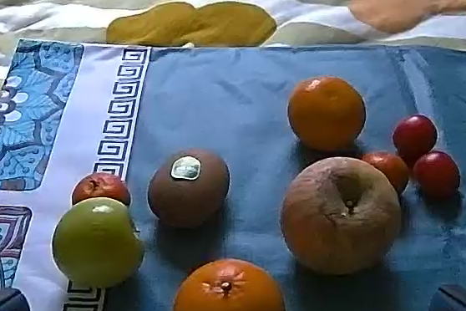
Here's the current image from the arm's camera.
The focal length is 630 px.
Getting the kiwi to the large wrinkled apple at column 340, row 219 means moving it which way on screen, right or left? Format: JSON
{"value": "right"}
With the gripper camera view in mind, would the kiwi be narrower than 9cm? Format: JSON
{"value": true}
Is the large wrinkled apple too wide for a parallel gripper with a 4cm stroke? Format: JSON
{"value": true}
